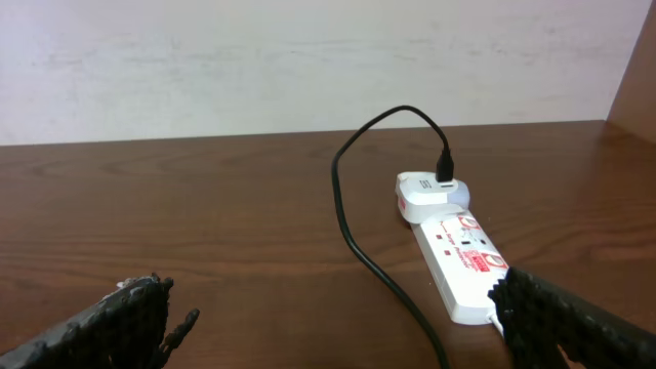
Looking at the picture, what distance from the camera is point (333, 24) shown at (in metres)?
0.528

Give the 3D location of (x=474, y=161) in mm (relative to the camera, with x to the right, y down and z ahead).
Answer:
(229, -33, 510)

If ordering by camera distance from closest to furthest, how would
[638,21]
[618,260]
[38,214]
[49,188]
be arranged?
[618,260] < [38,214] < [49,188] < [638,21]

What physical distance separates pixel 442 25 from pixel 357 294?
456 millimetres

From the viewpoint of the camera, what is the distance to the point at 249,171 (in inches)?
19.73

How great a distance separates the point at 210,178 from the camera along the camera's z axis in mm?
486

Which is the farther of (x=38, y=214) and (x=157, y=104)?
(x=157, y=104)

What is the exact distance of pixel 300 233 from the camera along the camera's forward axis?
37.6cm

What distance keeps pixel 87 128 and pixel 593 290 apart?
0.757 m

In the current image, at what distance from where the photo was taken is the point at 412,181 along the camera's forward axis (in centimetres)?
35.2

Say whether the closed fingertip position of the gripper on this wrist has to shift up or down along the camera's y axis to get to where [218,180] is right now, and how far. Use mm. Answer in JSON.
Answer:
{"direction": "up", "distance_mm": 38}

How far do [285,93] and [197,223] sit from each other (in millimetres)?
289

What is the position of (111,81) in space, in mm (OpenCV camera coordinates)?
(-357, -169, 551)

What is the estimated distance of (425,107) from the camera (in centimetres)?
60.9

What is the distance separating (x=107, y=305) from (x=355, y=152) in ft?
1.598

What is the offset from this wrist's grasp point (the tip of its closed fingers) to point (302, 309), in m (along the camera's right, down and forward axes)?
(-0.019, 0.075, 0.194)

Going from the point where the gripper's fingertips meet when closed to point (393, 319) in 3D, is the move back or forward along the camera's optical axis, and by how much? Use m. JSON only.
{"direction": "forward", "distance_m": 0.184}

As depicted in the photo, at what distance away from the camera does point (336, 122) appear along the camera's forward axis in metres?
0.616

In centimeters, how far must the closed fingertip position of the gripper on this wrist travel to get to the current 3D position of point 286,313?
21.0

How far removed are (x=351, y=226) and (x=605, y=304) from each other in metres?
0.242

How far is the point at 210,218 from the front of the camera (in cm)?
40.3

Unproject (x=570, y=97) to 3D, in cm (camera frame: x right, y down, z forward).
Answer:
(45.4, -15.7, 60.9)

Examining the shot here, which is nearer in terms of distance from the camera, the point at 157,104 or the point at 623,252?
the point at 623,252

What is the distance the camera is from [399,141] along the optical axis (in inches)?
22.66

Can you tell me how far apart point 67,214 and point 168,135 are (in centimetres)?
23.3

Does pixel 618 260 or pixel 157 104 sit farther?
pixel 157 104

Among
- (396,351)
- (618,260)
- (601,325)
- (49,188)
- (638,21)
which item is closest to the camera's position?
(601,325)
